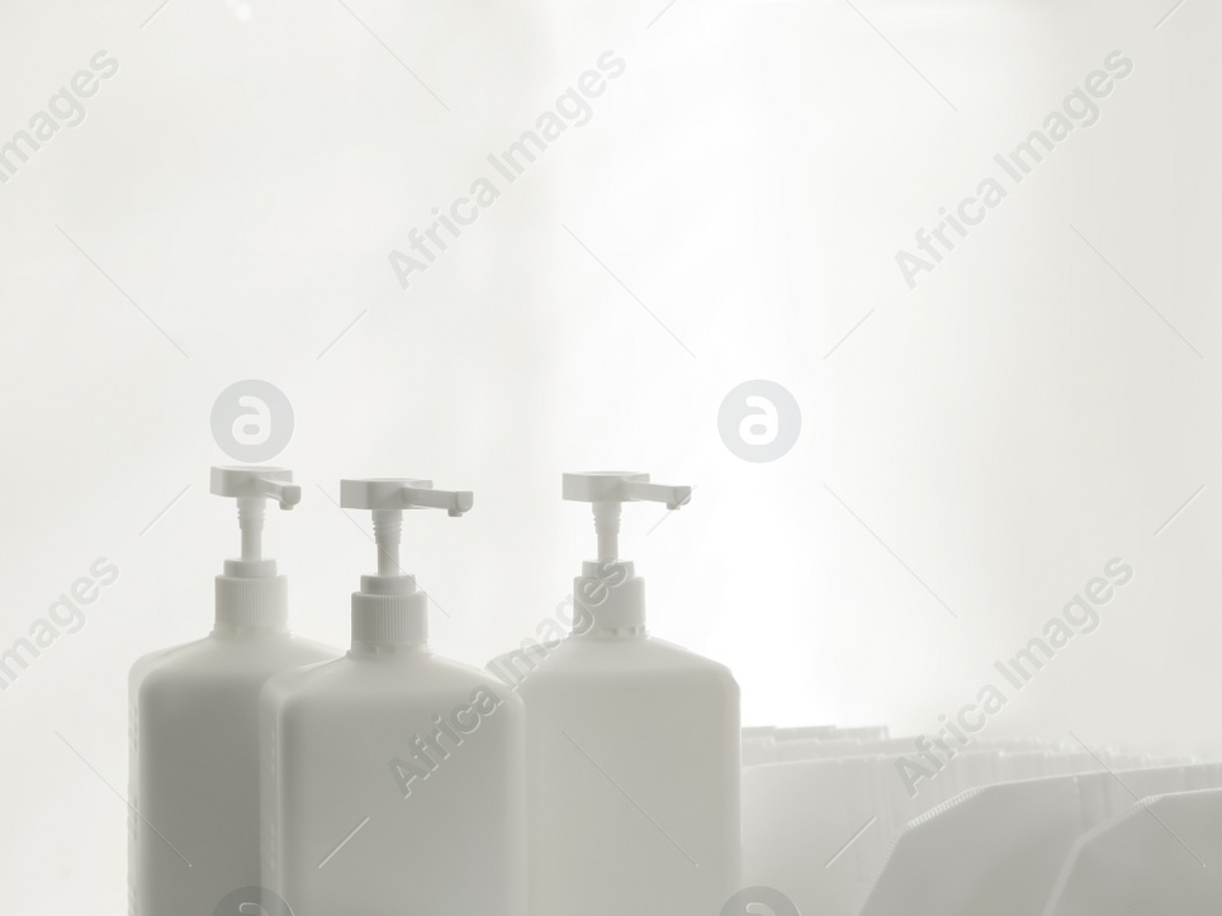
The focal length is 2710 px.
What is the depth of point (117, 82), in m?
1.033
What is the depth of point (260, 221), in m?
1.092
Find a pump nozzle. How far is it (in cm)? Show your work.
Pixel: (388, 580)
Endpoints: (385, 648), (401, 479)
Size in the image = √((401 - 385)² + (648 - 479)²) = 170 px
Real size ≈ 4.8 cm
Distance = focal length × real size / size in the image = 2710 × 4.8 / 170 = 76.5 cm
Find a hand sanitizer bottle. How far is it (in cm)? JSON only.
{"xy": [634, 838], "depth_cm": 80.9}
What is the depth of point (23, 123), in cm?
100.5
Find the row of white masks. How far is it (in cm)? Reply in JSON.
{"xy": [993, 915], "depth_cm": 86.2}
